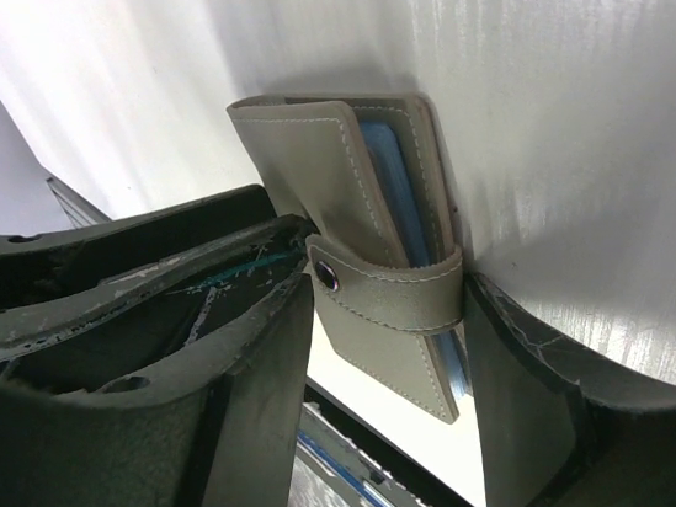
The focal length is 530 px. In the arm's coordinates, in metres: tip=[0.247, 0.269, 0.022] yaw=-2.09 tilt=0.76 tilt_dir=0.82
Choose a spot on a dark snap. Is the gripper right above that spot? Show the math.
Dark snap: pixel (326, 276)
Spot straight below the gripper: (385, 282)
Gap right in the image ~ -0.015 m
Gap up in the image ~ -0.002 m
Image right, in the arm's axes = (cos(yaw), sin(yaw)) = (cos(-2.09), sin(-2.09)) = (-0.496, -0.868)
Image up, in the arm's axes = (-sin(yaw), cos(yaw)) = (0.868, -0.496)
Move = gap right * image right + gap up * image up = -0.015 * (-0.496, -0.868) + (-0.002) * (0.868, -0.496) = (0.006, 0.014) m
Target = tip + move = (0.247, 0.269) + (0.006, 0.014) = (0.253, 0.283) m
Length of the move = sqrt(0.006**2 + 0.014**2) = 0.015 m
Lined up (within 0.02 m)? 0.015 < 0.02, so yes
